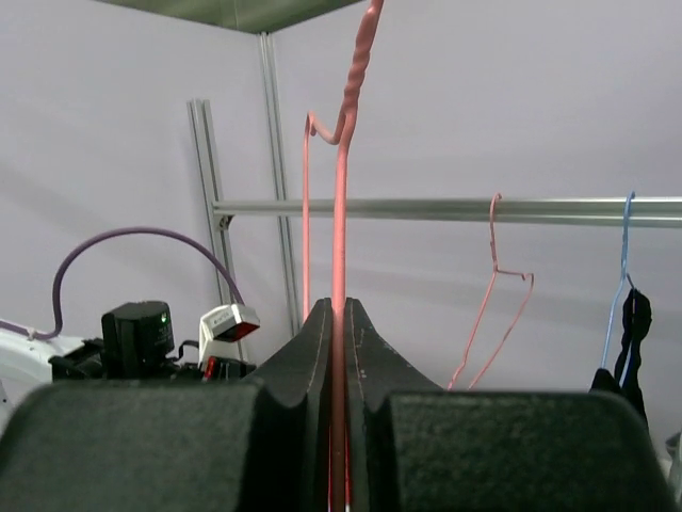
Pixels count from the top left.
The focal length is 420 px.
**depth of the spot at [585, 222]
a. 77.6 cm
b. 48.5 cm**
b.

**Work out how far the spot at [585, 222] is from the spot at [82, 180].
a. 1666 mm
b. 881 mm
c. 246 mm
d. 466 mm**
b.

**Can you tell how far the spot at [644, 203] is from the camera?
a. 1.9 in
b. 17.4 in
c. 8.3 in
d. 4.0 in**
b.

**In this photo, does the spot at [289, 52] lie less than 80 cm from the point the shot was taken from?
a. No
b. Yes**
a.

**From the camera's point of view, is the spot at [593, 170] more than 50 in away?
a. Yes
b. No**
b.

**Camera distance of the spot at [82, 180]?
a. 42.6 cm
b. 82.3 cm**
b.

